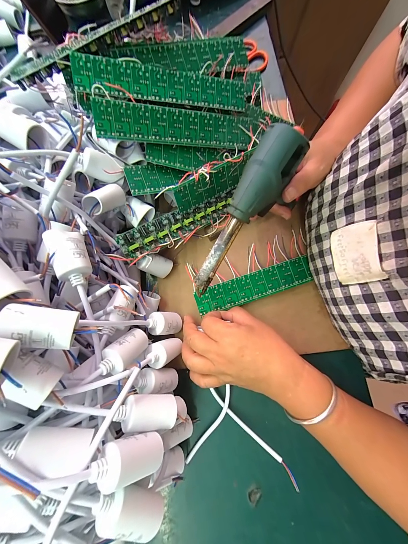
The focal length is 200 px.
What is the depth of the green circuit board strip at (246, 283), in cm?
29.0
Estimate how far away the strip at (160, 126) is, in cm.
25.7
